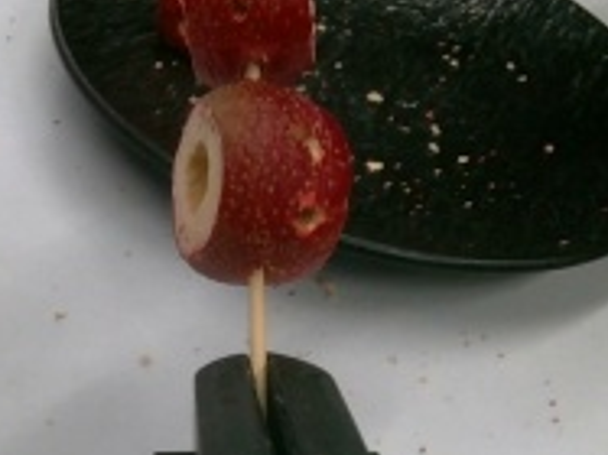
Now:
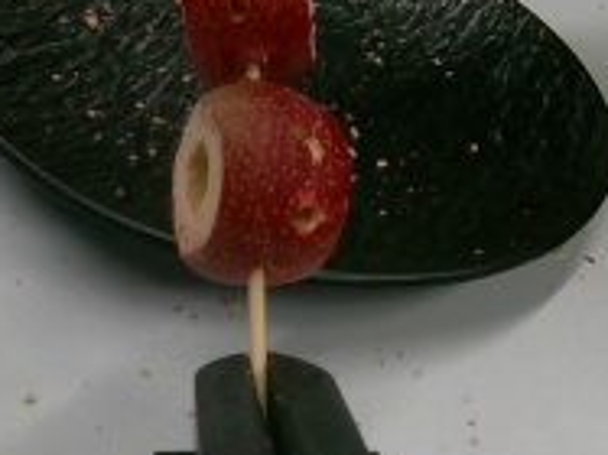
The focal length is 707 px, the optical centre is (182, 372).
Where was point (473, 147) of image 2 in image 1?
[548, 148]
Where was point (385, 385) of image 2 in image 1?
[470, 364]
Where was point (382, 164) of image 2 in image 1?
[462, 160]
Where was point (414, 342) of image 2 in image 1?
[496, 327]
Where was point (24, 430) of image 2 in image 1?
[143, 389]
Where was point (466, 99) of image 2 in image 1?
[539, 102]
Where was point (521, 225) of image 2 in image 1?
[601, 221]
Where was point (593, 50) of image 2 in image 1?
out of view
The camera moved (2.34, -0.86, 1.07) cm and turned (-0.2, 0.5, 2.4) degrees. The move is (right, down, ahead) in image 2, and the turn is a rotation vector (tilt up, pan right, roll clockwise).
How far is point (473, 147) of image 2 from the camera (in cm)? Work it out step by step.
Same point in image 1: (548, 148)
Lens distortion: small
Without the rotation = (548, 148) rotated by (0.2, -0.5, -2.4) degrees = (531, 131)
Parallax in x = 531 - 473 = 58 px
Pixels from centre = 531 - 182 = 349 px
Depth = (focal length * move right - pixels from centre * move ahead) / parallax = (707 * 2.34 - 349 * 1.07) / 58 = (1654.38 - 373.43) / 58 = 1280.95 / 58 = 22.1 cm
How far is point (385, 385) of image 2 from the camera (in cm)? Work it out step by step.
Same point in image 1: (470, 364)
Lens distortion: small
Without the rotation = (470, 364) rotated by (0.2, -0.5, -2.4) degrees = (462, 350)
Parallax in x = 462 - 385 = 77 px
Pixels from centre = 462 - 182 = 280 px
Depth = (focal length * move right - pixels from centre * move ahead) / parallax = (707 * 2.34 - 280 * 1.07) / 77 = (1654.38 - 299.6) / 77 = 1354.78 / 77 = 17.6 cm
